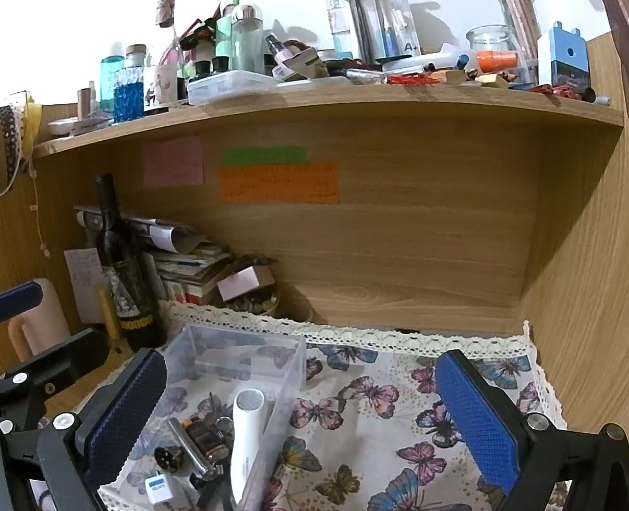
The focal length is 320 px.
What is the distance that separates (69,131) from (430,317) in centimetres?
67.9

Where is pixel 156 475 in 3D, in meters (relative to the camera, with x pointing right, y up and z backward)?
(-0.162, -0.229, -0.247)

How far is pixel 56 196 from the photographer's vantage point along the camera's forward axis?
423mm

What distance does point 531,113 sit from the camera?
22.9 centimetres

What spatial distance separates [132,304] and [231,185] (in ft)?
0.834

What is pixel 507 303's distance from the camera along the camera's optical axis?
1.537 feet

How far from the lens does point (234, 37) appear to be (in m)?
0.338

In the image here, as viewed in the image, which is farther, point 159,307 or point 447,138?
point 159,307

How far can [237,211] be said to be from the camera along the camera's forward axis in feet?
1.777

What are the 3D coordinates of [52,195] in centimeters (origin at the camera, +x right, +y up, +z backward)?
(-45.2, 10.9, -41.4)

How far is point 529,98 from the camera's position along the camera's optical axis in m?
0.195

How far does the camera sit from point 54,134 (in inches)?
14.66

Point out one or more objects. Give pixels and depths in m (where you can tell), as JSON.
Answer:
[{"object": "clear plastic box", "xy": [292, 362]}, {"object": "white plug adapter", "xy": [160, 489], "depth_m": 0.209}, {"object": "butterfly cloth", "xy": [391, 429], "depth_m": 0.320}, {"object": "wooden wall", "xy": [621, 336]}]

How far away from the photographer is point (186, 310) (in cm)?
49.4

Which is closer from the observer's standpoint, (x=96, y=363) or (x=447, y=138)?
(x=96, y=363)

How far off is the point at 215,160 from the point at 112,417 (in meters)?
0.509

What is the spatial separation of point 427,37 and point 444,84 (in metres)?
0.266
